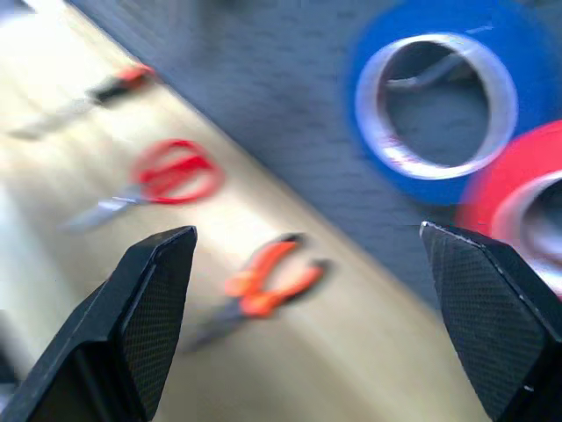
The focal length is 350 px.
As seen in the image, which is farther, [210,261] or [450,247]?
[210,261]

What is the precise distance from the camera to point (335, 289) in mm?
338

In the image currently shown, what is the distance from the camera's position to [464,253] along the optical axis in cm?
8.1

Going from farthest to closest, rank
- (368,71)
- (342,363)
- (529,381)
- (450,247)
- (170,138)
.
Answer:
(170,138)
(342,363)
(368,71)
(450,247)
(529,381)

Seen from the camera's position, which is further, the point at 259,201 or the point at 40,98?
the point at 40,98

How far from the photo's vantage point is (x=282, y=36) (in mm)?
300

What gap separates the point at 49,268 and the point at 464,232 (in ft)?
1.170

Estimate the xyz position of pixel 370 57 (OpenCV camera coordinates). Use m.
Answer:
(0.059, -0.096, 0.221)

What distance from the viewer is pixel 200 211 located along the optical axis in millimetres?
371

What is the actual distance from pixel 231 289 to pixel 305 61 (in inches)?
8.49

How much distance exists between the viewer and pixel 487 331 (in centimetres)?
7.2

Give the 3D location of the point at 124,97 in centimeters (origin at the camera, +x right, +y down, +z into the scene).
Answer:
(-20.3, -14.7, 45.7)

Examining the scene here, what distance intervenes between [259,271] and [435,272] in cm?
25.2

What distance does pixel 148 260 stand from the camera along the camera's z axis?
0.238 ft

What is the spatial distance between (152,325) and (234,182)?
1.085 ft

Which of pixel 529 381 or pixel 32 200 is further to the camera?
pixel 32 200

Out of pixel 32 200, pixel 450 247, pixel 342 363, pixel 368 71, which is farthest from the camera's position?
pixel 32 200

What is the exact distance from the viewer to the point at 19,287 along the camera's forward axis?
12.27 inches

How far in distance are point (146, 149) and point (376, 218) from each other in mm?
274

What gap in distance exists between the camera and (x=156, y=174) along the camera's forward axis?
392mm

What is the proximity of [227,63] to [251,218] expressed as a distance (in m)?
0.170

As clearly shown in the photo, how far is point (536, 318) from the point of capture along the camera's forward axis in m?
0.060

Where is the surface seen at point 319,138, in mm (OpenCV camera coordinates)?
(40, -67, 333)
